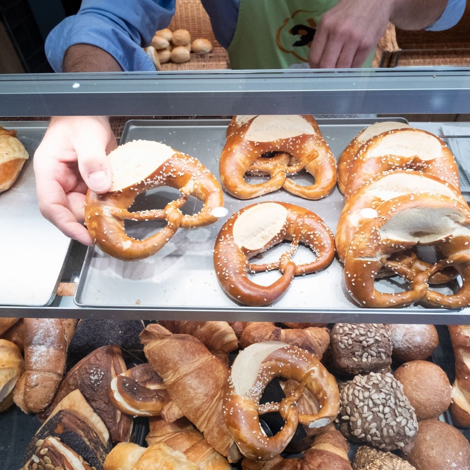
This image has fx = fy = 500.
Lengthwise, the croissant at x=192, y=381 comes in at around 184 mm.
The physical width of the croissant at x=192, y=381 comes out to 74 mm.
